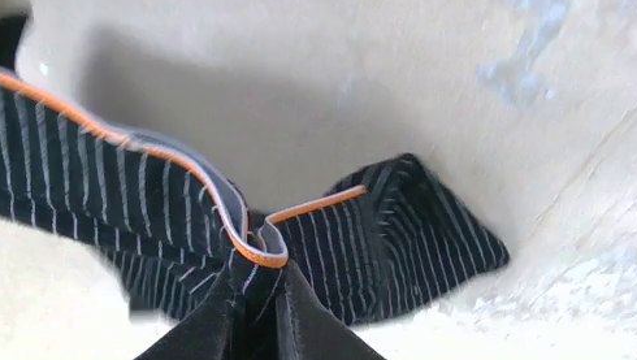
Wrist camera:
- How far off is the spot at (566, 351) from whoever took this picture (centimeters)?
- 28.8 centimeters
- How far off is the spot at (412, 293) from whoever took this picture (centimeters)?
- 28.8 centimeters
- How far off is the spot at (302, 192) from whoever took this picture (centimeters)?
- 31.1 centimeters
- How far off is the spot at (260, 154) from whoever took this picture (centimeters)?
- 31.4 centimeters
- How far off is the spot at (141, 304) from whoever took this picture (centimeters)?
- 33.7 centimeters
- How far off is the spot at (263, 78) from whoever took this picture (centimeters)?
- 31.0 centimeters
